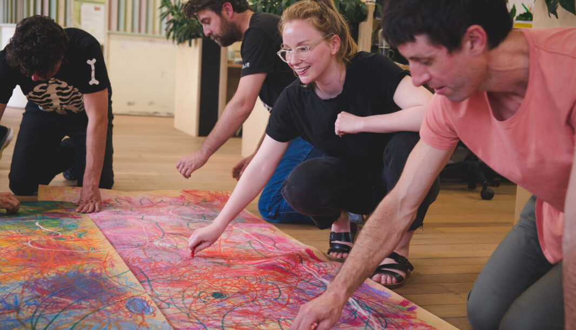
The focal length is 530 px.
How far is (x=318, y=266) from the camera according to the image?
1.58 m

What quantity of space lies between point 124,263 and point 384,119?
827mm

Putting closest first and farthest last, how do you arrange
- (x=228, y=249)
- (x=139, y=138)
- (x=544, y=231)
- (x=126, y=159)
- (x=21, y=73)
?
1. (x=544, y=231)
2. (x=228, y=249)
3. (x=21, y=73)
4. (x=126, y=159)
5. (x=139, y=138)

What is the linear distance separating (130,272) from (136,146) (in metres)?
3.01

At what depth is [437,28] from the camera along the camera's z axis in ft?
2.68

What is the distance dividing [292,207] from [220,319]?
65 centimetres

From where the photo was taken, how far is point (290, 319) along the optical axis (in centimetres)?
120

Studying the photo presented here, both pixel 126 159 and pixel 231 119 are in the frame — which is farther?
pixel 126 159

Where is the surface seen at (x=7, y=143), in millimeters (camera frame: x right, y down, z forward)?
(-1441, -110, 2734)

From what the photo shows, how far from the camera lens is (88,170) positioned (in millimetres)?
2074

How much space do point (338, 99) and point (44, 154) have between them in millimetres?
1579

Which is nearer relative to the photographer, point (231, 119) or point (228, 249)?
point (228, 249)

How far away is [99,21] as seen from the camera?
7.61m

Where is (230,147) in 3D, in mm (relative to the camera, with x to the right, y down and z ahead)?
(-500, -152, 4590)

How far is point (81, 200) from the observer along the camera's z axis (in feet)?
6.77

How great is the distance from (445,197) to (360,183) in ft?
4.88

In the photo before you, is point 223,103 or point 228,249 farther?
point 223,103

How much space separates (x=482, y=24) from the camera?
83cm

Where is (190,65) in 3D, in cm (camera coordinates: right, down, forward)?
(-100, -101, 543)

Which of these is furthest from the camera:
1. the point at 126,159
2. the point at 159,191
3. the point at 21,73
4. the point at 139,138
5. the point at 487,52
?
the point at 139,138

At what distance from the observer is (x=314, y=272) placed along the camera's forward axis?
1519 mm

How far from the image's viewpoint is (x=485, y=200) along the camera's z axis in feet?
9.95

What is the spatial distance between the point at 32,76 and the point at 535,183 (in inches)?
63.9
